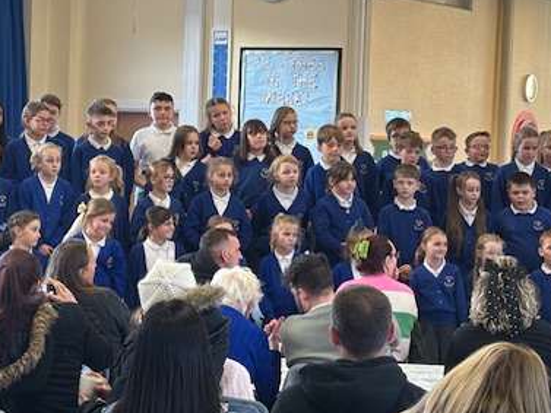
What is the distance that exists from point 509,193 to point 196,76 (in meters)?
4.07

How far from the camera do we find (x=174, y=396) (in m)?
3.25

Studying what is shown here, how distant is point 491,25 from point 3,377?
39.1ft

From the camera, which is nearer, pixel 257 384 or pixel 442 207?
pixel 257 384

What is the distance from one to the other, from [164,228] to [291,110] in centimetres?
165

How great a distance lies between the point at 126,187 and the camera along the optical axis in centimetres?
941

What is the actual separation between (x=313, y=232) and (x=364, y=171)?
3.38ft

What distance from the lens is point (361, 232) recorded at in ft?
24.3

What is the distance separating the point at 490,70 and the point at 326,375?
41.1 feet

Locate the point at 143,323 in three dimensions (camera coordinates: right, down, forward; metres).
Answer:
(-0.33, 0.29, 3.31)

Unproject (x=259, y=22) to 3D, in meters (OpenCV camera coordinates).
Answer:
(-0.14, -1.62, 11.70)

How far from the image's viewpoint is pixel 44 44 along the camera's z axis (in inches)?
483

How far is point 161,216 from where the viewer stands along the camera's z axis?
7.93 metres

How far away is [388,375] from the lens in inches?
146

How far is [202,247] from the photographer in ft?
20.9

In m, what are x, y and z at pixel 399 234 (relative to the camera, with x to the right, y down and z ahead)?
(0.80, 0.18, 8.56)

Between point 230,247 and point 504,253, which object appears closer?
point 230,247

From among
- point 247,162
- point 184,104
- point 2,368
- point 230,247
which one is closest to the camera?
point 2,368

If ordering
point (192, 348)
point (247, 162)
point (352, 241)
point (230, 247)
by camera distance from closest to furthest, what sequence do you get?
point (192, 348) < point (230, 247) < point (352, 241) < point (247, 162)

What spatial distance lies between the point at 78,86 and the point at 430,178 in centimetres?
451

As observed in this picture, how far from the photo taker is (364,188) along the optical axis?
9394 millimetres

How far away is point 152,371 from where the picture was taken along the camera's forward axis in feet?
10.7

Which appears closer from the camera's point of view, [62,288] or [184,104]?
[62,288]
